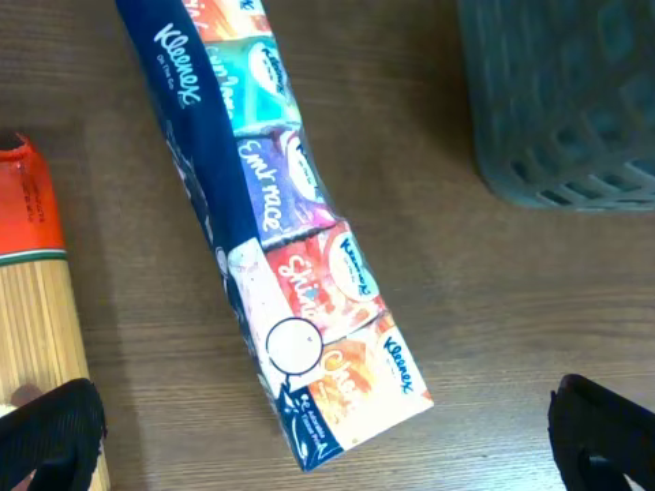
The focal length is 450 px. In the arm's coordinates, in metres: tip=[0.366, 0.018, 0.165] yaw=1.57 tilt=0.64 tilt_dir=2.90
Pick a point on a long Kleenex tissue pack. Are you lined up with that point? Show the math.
Long Kleenex tissue pack: at (340, 375)
Spot straight below the gripper: (290, 358)
Offset right in the picture ≈ 0.024 m
Offset up in the picture ≈ -0.009 m
Picture right, in the arm's axes = (cos(yaw), sin(yaw)) = (cos(1.57), sin(1.57)) = (0.001, 1.000)
Picture up, in the arm's axes = (-sin(yaw), cos(yaw)) = (-1.000, 0.001)
Move = offset right × picture right + offset up × picture up = 0.024 × (0.001, 1.000) + (-0.009) × (-1.000, 0.001) = (0.009, 0.024) m
Goal = tip + move = (0.366, 0.018) + (0.009, 0.024) = (0.375, 0.042) m
Length of the move = √(0.009² + 0.024²) = 0.026 m
Lined up (within 0.02 m)? 0.026 ≥ 0.02, so no
